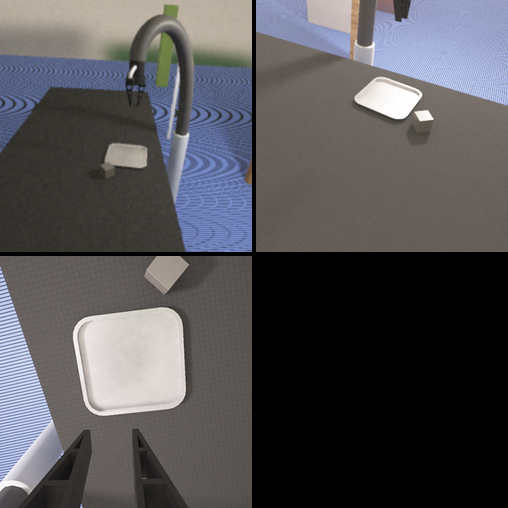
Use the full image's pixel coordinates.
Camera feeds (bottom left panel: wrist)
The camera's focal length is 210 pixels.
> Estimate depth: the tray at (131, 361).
39.6cm, roughly.
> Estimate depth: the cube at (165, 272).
31.8cm, roughly.
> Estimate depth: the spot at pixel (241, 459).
44.9cm, roughly.
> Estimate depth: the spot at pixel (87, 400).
40.6cm, roughly.
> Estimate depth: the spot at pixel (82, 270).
36.1cm, roughly.
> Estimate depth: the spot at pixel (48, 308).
37.7cm, roughly.
